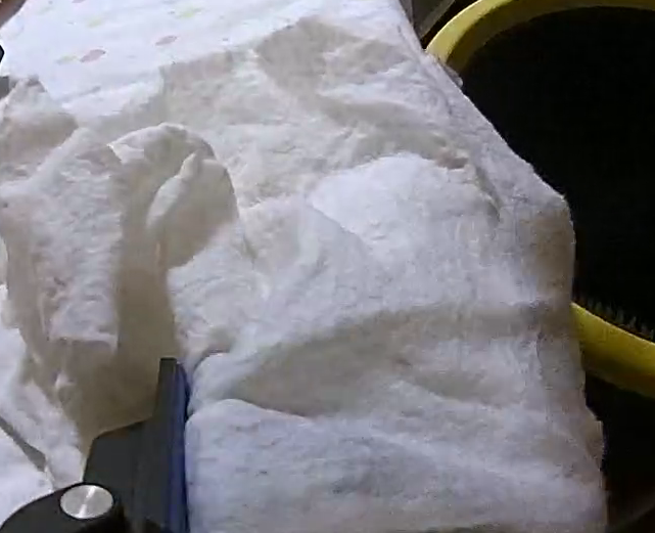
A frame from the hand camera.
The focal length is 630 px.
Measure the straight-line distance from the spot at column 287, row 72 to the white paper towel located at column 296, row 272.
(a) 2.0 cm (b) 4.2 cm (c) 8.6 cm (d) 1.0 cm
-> c
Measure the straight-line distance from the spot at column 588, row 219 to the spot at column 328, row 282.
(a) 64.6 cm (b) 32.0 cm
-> b
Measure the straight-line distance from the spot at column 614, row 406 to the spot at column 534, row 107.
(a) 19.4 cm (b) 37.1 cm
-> a
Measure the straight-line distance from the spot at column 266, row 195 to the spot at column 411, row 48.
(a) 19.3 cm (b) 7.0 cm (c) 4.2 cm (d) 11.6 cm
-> b
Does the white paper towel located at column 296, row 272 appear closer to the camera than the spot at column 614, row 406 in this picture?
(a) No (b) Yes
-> b
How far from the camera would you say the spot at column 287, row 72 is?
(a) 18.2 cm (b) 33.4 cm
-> a
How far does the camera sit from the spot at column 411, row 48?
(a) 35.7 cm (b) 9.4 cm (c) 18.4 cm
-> c
